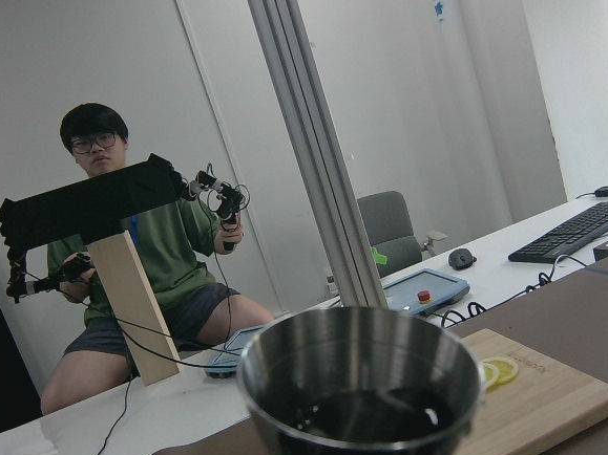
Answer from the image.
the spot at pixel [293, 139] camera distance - 2 feet.
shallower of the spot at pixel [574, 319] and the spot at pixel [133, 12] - The spot at pixel [574, 319].
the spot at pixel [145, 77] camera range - 8 feet.
